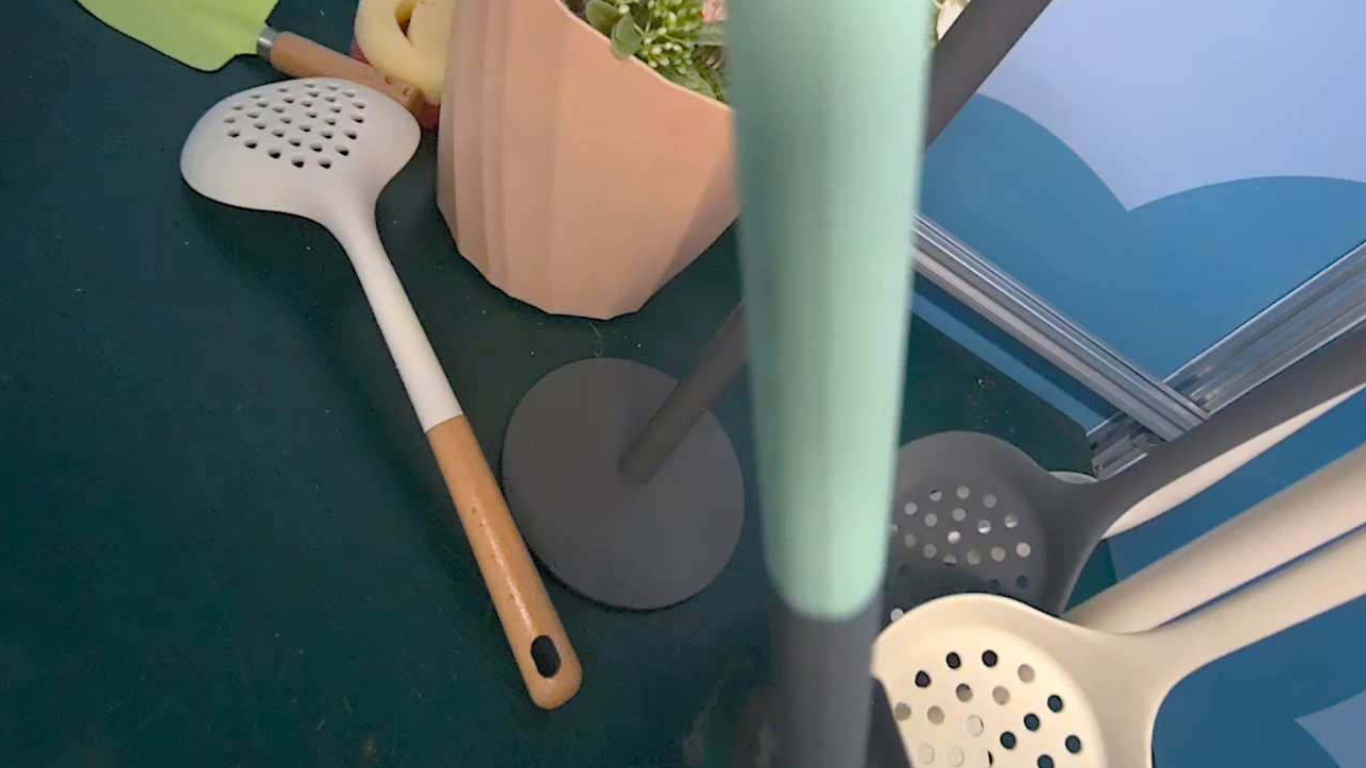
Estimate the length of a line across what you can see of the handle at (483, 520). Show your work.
True span ≈ 12.6 cm
Edge pixels: (440, 422), (564, 701)
Apparent span = √((564 − 440)² + (701 − 422)²) = 305 px
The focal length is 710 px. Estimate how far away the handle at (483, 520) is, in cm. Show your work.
Depth = focal length × true span ÷ apparent span = 710 × 12.6 ÷ 305 = 29.3 cm
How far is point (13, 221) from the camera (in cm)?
30.5
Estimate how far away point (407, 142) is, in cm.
38.5
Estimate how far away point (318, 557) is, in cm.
29.7
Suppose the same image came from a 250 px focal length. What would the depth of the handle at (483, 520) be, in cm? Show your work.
Depth = focal length × true span ÷ apparent span = 250 × 12.6 ÷ 305 = 10.3 cm
